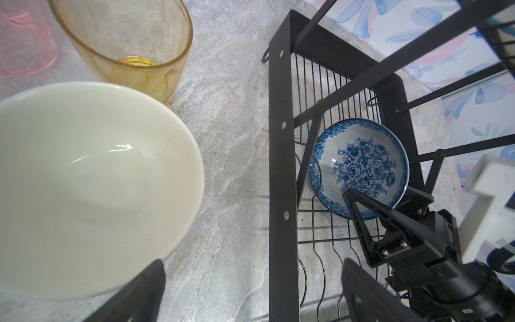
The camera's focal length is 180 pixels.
Would you need to slide right to line up with the dish rack at [280, 167]? True or false?
true

Along the gripper's pointing direction, how far is the fingertip plane from the dish rack at [280, 167]?
~12.2 cm

